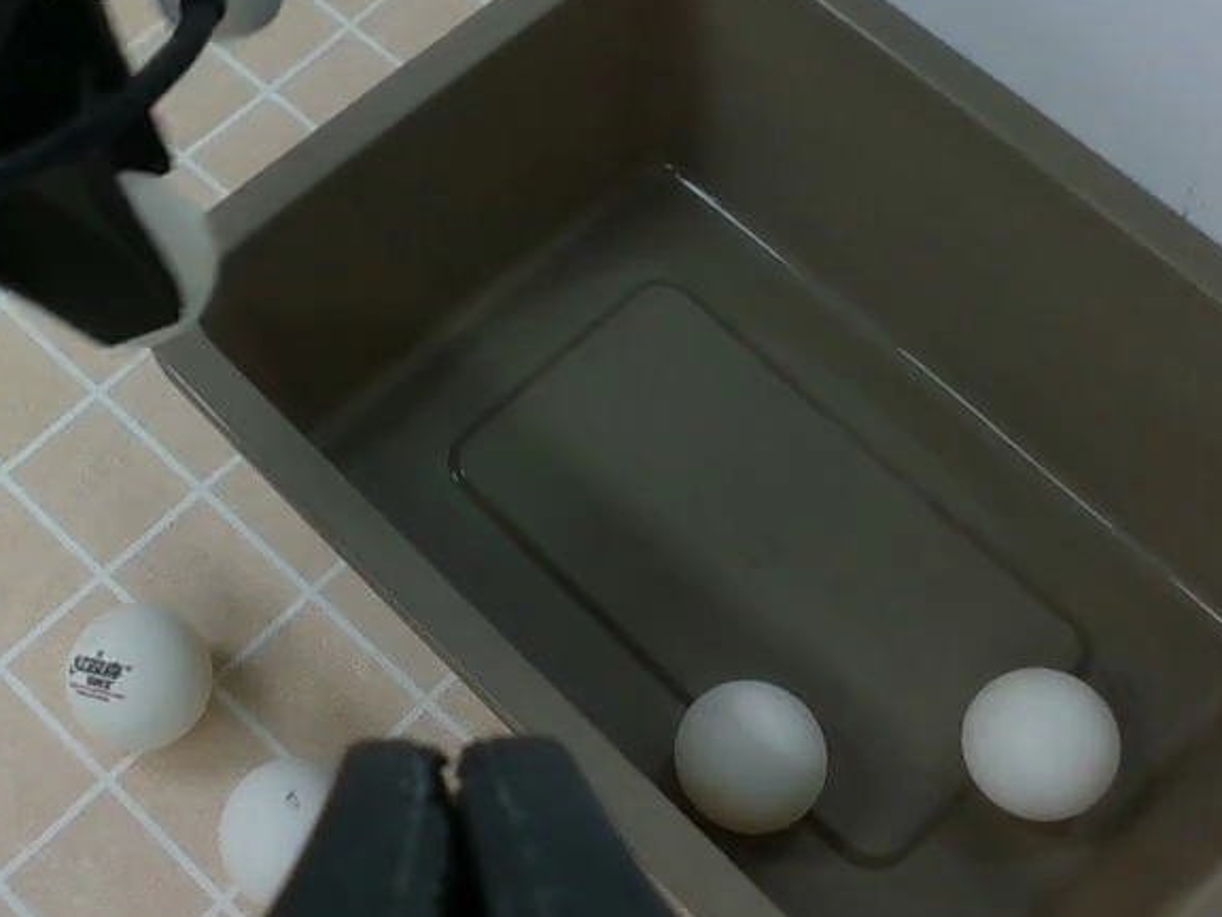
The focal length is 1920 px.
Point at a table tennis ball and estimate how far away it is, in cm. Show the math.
Location: (1040, 733)
Edges: (1041, 669), (1041, 820)
Size in the image = 820 - 669 = 151 px
Physical size ≈ 3.9 cm
Depth = focal length * physical size / size in the image = 1920 * 3.9 / 151 = 49.6 cm
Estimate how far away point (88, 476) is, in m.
0.584
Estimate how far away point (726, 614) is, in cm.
55.7
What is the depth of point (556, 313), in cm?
60.9
